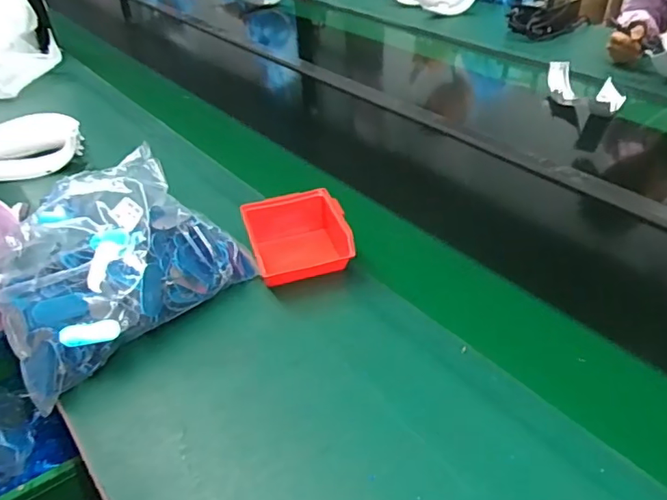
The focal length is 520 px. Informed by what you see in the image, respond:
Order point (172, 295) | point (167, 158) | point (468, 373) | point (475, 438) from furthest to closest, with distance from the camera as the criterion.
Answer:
point (167, 158) > point (172, 295) > point (468, 373) > point (475, 438)

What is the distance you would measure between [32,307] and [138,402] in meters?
0.152

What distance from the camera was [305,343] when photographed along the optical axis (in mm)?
587

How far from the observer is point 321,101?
7.366 ft

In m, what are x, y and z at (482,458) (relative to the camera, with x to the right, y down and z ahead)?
(0.137, 0.193, 0.458)

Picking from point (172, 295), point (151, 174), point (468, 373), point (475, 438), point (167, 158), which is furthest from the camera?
point (167, 158)

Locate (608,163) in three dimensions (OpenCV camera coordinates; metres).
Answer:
(0.825, -0.250, 1.578)

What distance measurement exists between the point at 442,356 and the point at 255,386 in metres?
0.203

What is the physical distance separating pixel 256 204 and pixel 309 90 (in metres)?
1.679

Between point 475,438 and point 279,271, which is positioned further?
point 279,271

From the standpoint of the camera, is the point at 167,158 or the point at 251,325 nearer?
the point at 251,325

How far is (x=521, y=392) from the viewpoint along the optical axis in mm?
511

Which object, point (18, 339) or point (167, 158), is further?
point (167, 158)

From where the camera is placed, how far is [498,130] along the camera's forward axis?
6.612 ft

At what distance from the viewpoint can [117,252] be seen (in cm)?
58.9

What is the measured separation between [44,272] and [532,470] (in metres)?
0.570

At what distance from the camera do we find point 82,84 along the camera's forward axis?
129.2 cm

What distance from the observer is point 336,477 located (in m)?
0.456

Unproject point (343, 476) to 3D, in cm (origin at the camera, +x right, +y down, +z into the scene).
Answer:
(1.0, 20.7, 45.3)

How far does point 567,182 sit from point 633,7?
34.91 inches

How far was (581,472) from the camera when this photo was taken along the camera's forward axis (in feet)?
1.462

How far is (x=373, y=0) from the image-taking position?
191.0cm

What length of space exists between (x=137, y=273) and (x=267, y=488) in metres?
0.276
